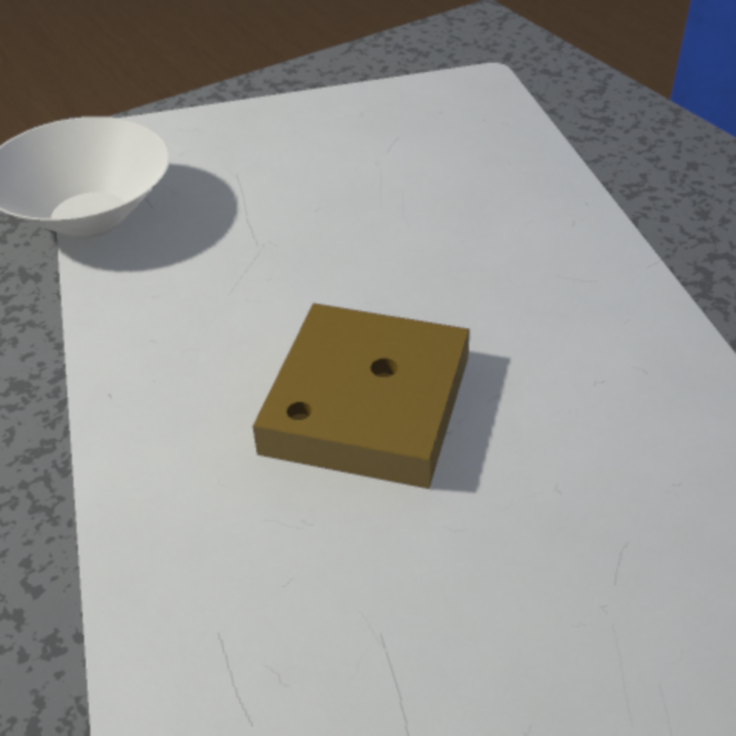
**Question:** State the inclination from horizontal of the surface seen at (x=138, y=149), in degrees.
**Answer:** approx. 48°

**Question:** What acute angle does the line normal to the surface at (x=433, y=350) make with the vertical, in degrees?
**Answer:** approx. 0°

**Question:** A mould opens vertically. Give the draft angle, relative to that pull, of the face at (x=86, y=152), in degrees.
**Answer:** approx. 42°

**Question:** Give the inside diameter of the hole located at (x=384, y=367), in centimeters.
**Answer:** approx. 1.1 centimeters

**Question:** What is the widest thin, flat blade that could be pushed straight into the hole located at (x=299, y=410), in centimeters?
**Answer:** approx. 1.0 centimeters

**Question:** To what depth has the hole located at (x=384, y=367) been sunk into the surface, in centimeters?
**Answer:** approx. 0.9 centimeters

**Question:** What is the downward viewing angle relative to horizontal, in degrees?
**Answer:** approx. 44°

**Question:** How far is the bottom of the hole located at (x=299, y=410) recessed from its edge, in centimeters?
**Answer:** approx. 0.7 centimeters

